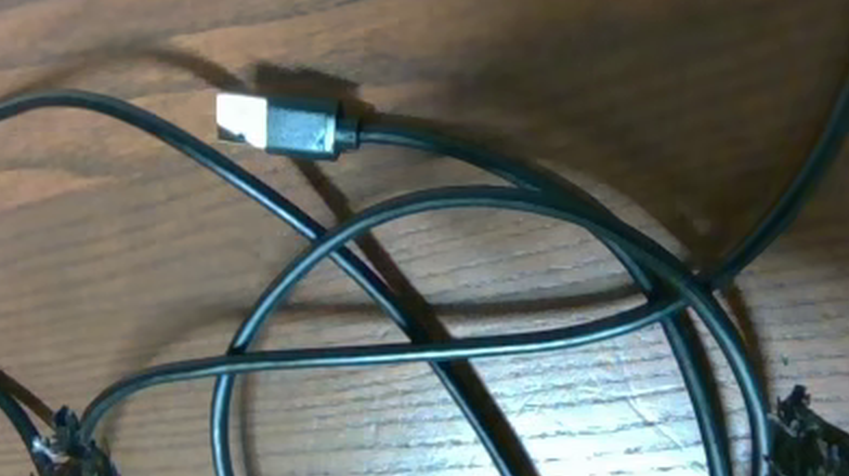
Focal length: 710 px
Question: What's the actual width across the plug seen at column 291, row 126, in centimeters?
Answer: 1.3 centimeters.

